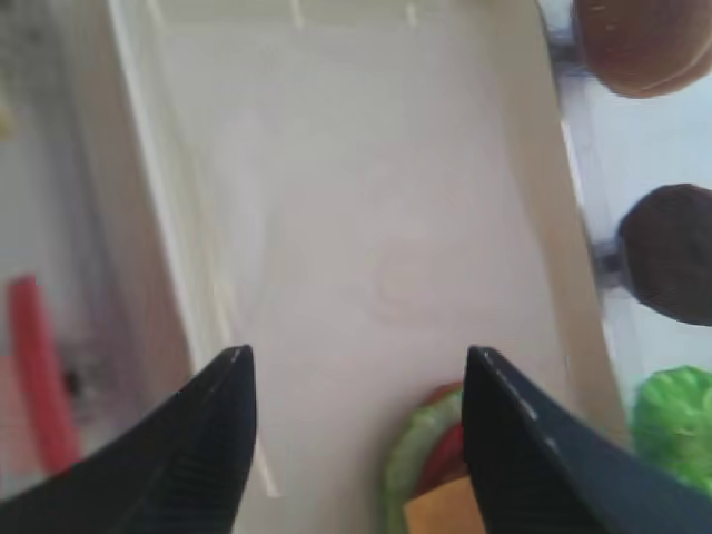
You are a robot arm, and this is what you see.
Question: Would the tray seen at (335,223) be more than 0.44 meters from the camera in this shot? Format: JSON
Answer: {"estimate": false}

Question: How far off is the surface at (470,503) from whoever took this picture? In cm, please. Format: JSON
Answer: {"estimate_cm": 25.0}

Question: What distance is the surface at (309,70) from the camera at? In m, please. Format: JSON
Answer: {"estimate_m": 0.288}

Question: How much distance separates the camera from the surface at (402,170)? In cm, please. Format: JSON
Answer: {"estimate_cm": 30.9}

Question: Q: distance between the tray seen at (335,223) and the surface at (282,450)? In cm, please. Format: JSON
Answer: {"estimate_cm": 11.5}

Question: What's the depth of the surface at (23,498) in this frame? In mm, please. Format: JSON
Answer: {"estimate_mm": 64}

